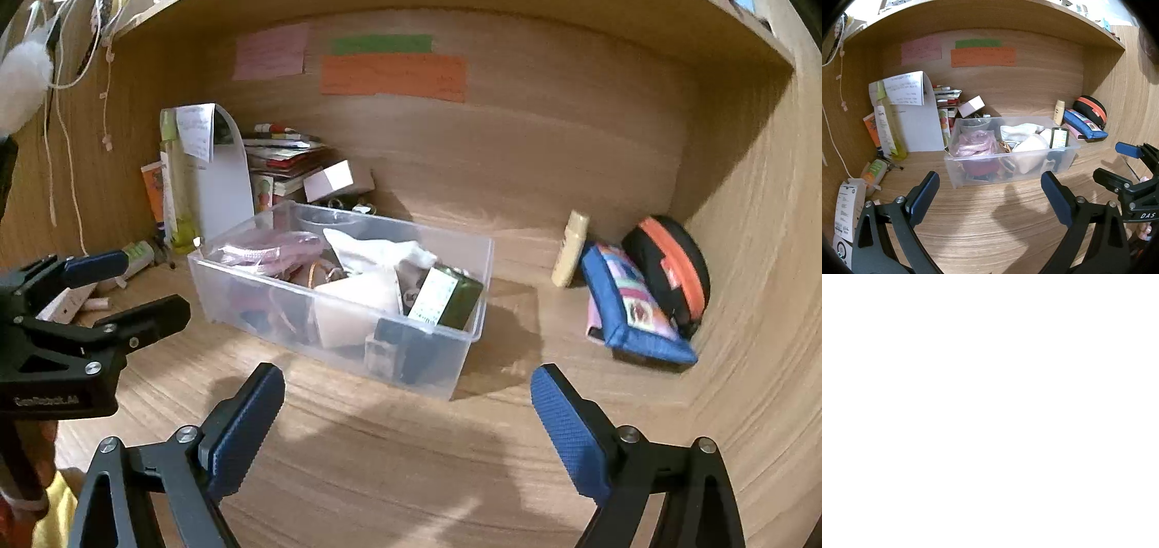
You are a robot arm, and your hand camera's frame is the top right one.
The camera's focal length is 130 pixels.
Query: Estimate the distance between the camera and the small white box located at <971, 106>.
Result: Roughly 34.8 cm.
Query: Estimate the distance between the camera and the curled white sheet located at <917, 126>.
Result: Roughly 29.5 cm.
Query: Estimate the distance between the camera and point <885, 171>.
Result: Roughly 23.6 cm.
Query: Estimate the distance between the camera and the label located at <1060, 138>.
Result: Roughly 23.6 cm.
Query: Estimate the distance between the camera and point <1004, 171>.
Result: Roughly 21.9 cm.
Query: Estimate the distance between the camera and point <1075, 158>.
Result: Roughly 28.8 cm.
